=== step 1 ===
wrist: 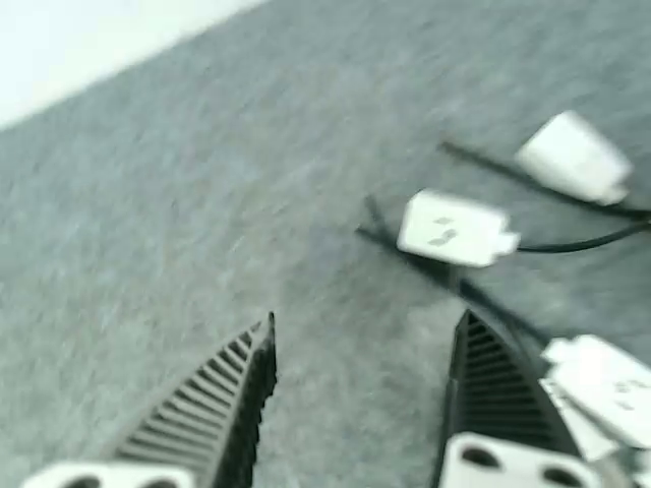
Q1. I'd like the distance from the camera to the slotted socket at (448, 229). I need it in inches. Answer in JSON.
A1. {"estimate_in": 9.5}

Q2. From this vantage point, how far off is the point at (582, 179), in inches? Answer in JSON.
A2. {"estimate_in": 9.8}

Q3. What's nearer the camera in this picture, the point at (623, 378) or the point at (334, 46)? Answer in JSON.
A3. {"estimate": "point at (623, 378)"}

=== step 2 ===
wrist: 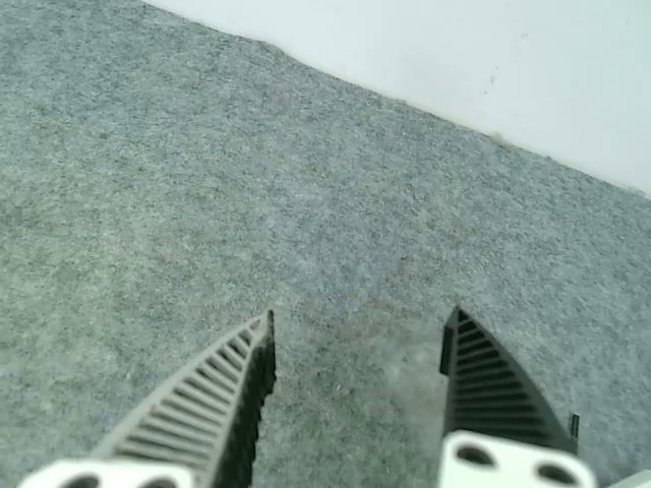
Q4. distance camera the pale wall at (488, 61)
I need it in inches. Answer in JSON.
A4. {"estimate_in": 12.3}

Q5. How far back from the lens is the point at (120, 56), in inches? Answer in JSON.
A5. {"estimate_in": 11.5}

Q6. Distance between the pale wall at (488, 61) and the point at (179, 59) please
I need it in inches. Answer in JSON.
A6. {"estimate_in": 8.1}

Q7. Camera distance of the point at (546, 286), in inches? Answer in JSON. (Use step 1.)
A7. {"estimate_in": 9.6}

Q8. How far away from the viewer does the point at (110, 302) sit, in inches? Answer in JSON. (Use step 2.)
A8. {"estimate_in": 8.3}

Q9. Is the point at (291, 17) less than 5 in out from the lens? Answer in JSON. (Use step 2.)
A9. {"estimate": false}

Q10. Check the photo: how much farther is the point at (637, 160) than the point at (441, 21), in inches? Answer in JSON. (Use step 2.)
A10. {"estimate_in": 1.9}

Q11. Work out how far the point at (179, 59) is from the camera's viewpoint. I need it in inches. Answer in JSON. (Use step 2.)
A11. {"estimate_in": 12.0}

